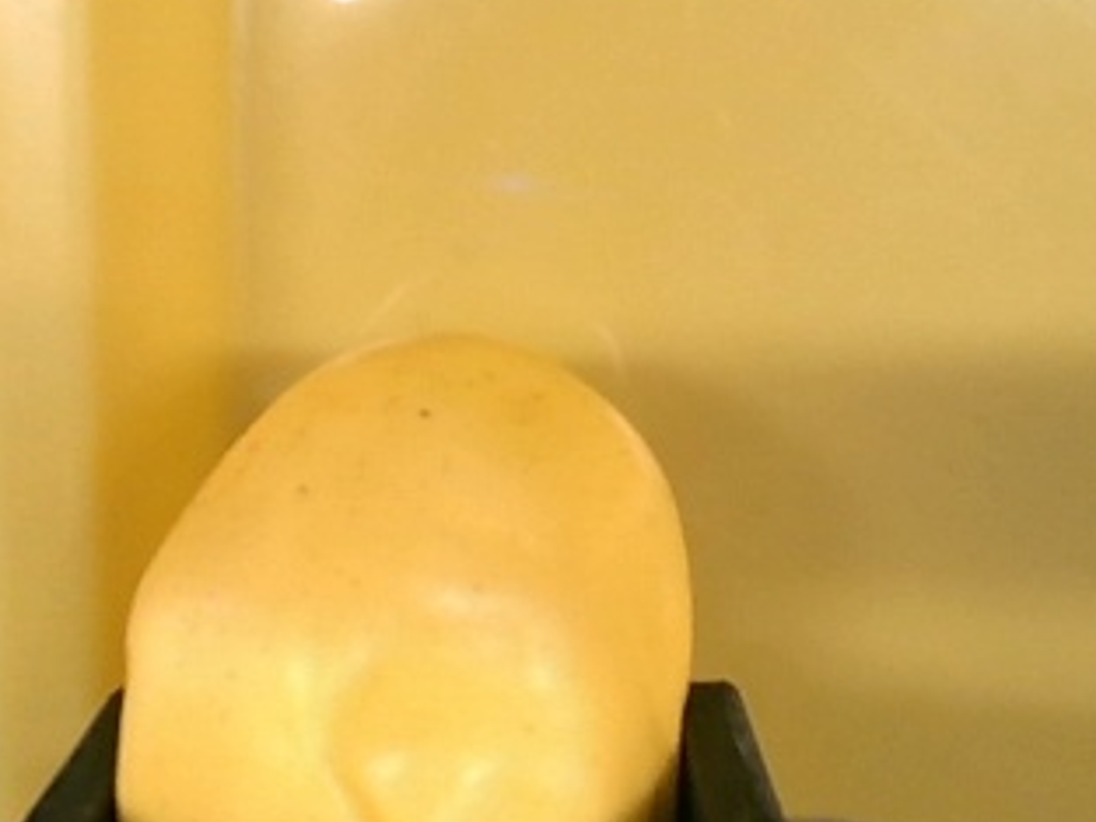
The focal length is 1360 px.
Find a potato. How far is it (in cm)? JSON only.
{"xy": [418, 631], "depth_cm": 12.9}
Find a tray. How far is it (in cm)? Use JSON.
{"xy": [992, 211], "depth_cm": 18.1}
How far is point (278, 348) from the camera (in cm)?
18.3
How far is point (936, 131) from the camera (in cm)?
18.0
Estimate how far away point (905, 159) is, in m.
0.180
